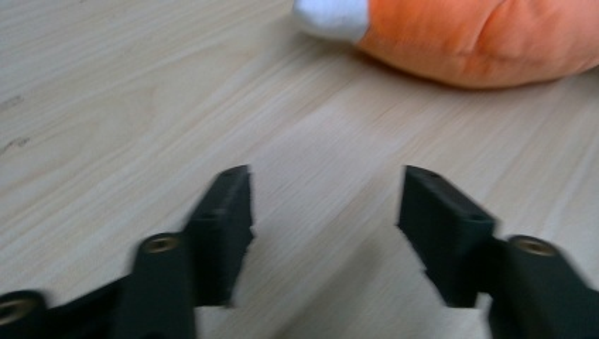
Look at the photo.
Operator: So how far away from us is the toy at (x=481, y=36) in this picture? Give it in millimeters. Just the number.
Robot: 137
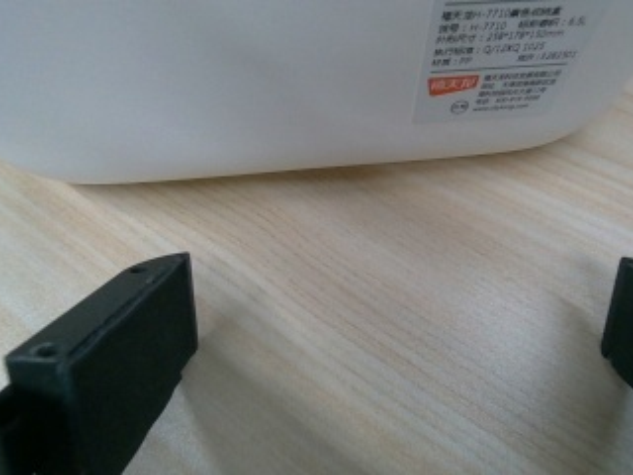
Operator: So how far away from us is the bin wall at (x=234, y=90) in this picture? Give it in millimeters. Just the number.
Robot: 109
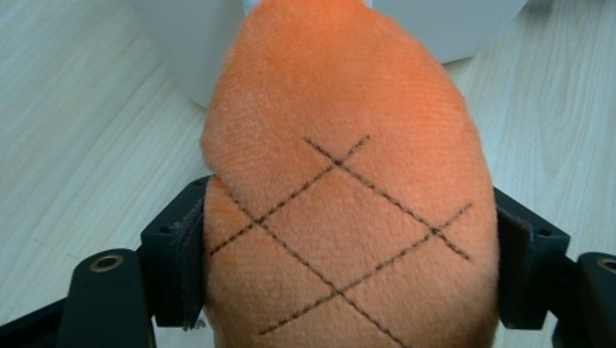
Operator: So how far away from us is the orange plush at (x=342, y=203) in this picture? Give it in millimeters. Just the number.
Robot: 63
